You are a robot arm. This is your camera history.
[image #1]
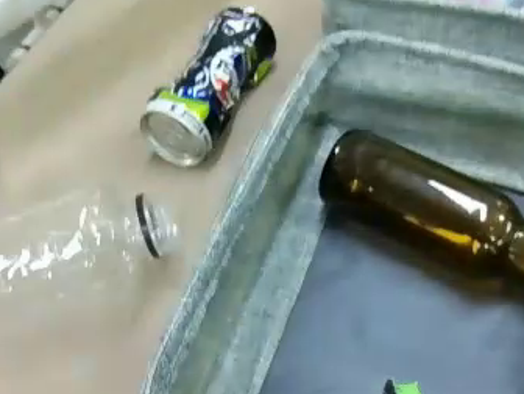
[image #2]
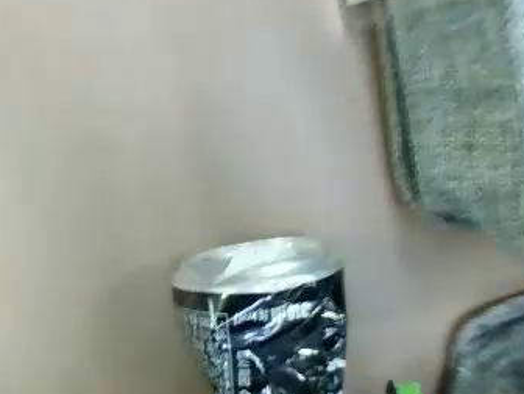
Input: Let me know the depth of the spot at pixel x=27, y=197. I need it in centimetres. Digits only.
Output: 19.2
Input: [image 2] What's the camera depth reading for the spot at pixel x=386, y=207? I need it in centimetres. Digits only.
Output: 21.6
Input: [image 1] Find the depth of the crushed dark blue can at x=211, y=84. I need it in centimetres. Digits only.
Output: 41.0
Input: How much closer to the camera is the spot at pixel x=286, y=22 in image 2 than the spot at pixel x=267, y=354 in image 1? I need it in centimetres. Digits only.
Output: 11.6
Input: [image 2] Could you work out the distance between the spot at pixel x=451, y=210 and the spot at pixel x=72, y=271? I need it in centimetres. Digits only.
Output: 13.7
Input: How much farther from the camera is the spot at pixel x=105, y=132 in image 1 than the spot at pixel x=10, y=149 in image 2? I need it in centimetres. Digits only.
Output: 27.2
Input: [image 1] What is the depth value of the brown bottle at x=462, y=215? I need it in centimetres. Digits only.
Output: 31.8
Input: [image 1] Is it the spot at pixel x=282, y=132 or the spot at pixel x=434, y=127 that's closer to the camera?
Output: spot at pixel x=282, y=132
